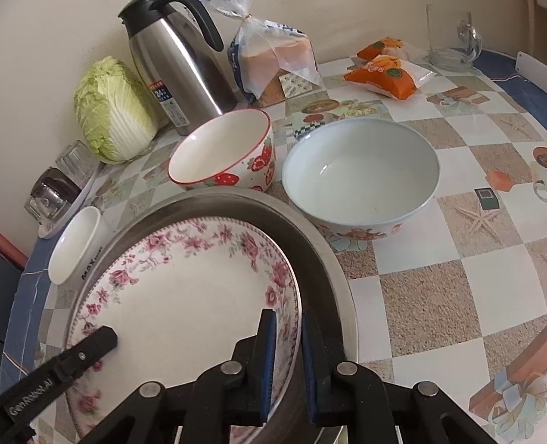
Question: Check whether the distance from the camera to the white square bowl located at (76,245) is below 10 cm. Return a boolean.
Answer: False

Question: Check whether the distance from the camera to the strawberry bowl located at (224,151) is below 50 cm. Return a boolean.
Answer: True

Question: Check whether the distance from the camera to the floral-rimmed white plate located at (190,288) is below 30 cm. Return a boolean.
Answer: True

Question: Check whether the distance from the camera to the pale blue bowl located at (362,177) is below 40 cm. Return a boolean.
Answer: True

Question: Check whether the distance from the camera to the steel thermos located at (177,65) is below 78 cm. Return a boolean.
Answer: True

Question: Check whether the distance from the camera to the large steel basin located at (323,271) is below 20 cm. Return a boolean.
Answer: True

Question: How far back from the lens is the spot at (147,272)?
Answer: 19.8 cm

